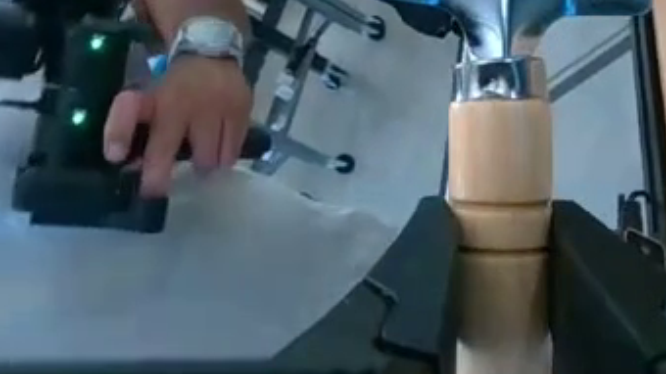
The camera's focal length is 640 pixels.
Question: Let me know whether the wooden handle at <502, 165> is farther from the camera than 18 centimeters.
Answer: nope

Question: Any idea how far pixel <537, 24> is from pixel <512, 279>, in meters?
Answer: approx. 0.041 meters

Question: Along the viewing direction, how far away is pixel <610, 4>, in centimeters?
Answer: approx. 9.7 centimeters

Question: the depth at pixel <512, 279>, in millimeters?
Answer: approx. 94 millimeters

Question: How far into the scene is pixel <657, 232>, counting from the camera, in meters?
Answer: approx. 0.498 meters

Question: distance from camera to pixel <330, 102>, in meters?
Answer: approx. 4.506 meters

